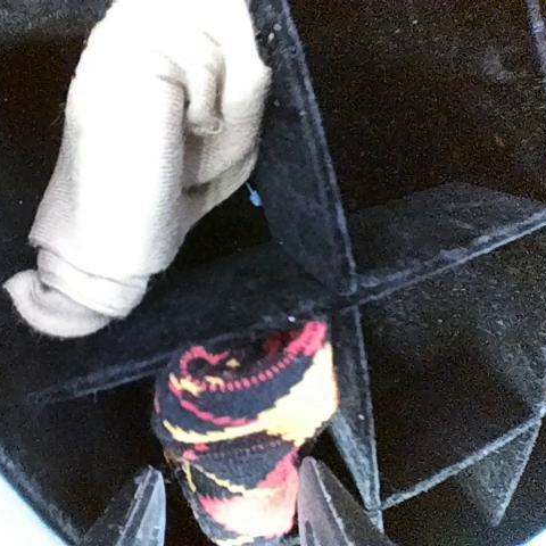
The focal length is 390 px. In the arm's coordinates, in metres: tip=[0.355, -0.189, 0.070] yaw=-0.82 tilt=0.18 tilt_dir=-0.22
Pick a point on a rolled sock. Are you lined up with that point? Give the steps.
Rolled sock: pixel (249, 415)
Spot straight below the gripper: (230, 478)
Error right in the picture ≈ 0.003 m
Error up in the picture ≈ 0.026 m
Picture right, in the arm's axes = (cos(yaw), sin(yaw)) = (cos(-0.82), sin(-0.82)) = (0.682, -0.731)
Picture up, in the arm's axes = (-sin(yaw), cos(yaw)) = (0.731, 0.682)
Move = error right × picture right + error up × picture up = 0.003 × (0.682, -0.731) + 0.026 × (0.731, 0.682) = (0.021, 0.016) m
Goal = tip + move = (0.355, -0.189) + (0.021, 0.016) = (0.376, -0.173) m
Length of the move = √(0.021² + 0.016²) = 0.026 m
Lined up (within 0.02 m)? 0.026 ≥ 0.02, so no
